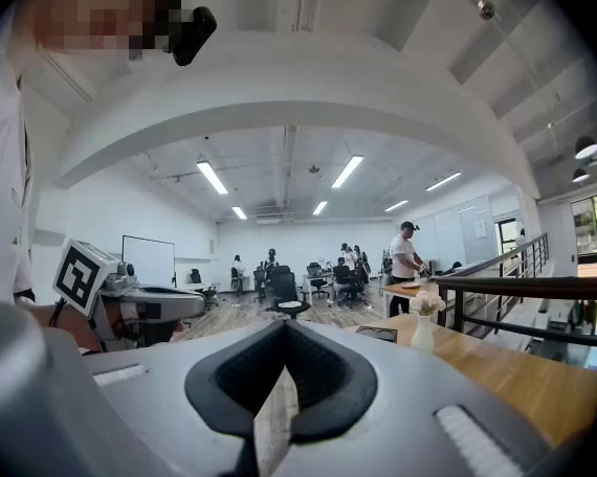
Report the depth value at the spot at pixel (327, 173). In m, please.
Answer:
About 4.413 m.
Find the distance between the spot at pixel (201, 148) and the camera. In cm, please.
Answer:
About 251.1 cm.
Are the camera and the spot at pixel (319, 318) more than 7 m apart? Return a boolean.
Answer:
False
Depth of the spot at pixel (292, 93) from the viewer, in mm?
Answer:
About 814 mm.
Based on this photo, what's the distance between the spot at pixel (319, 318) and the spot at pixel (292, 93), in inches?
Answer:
About 137.7 in.
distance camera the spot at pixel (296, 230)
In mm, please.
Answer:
About 5962 mm.
